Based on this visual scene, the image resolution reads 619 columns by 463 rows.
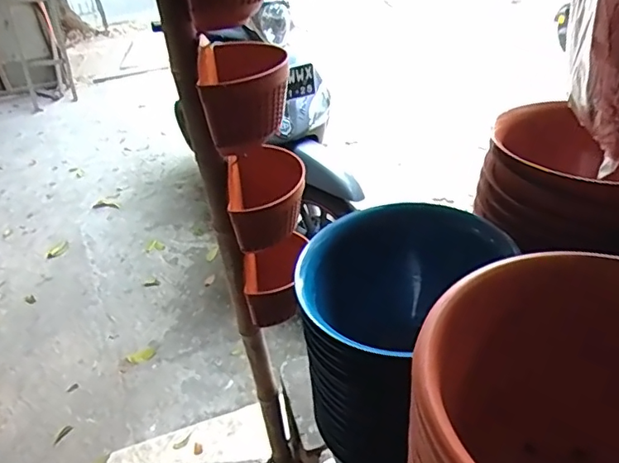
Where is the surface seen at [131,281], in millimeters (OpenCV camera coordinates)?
(-721, 203, 2191)

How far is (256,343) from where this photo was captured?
1.092 metres

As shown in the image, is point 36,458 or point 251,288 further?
point 36,458

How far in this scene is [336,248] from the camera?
31.01 inches

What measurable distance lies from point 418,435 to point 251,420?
124.3 centimetres

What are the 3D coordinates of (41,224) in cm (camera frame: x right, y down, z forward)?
(-129.9, -3.4, 261.8)

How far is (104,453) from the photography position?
61.71 inches

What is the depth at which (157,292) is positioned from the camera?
213.5 centimetres

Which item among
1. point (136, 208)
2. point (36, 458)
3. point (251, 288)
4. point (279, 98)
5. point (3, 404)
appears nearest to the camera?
point (279, 98)

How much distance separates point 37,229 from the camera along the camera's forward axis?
259.7 cm

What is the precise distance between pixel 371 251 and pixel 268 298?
10.22 inches

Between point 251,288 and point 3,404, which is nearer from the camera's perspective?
point 251,288

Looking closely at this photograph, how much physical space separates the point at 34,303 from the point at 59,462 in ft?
2.455

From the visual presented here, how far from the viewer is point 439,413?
1.320ft

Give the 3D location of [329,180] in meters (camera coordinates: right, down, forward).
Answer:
(0.065, -0.163, 1.725)

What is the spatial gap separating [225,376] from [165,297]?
1.617 ft

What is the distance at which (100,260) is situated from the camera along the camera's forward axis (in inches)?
90.63

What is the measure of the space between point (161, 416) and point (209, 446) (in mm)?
206

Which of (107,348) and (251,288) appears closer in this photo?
(251,288)

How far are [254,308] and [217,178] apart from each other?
0.247 meters

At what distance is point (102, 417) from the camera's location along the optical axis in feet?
5.475

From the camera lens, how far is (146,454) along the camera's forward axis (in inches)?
61.28

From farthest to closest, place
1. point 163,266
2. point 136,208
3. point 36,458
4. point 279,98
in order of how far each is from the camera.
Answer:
1. point 136,208
2. point 163,266
3. point 36,458
4. point 279,98
